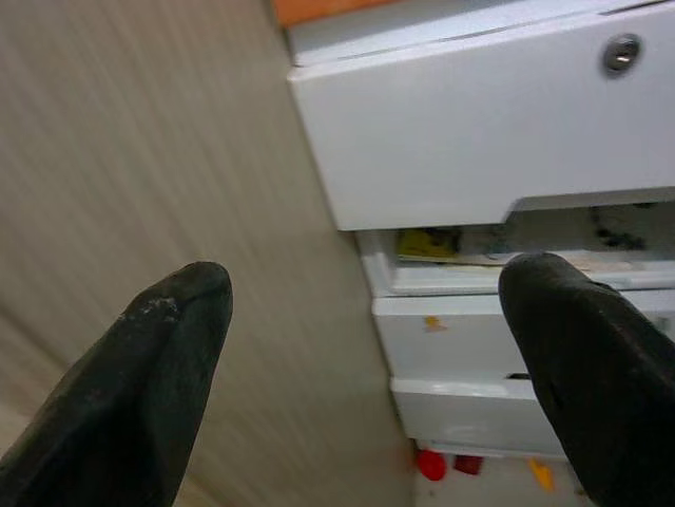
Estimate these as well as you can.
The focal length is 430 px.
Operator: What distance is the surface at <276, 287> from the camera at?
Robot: 30.8 cm
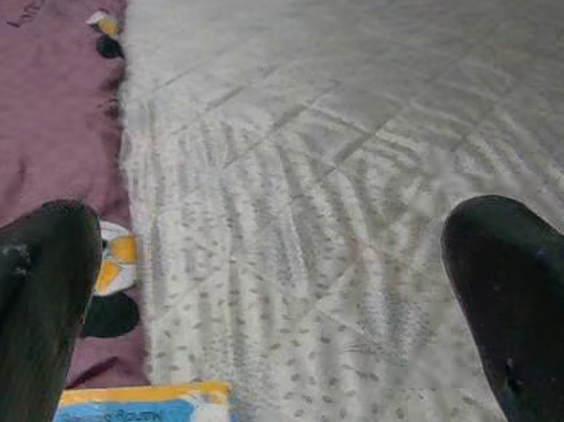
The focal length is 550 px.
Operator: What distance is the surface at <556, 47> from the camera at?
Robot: 92.2 cm
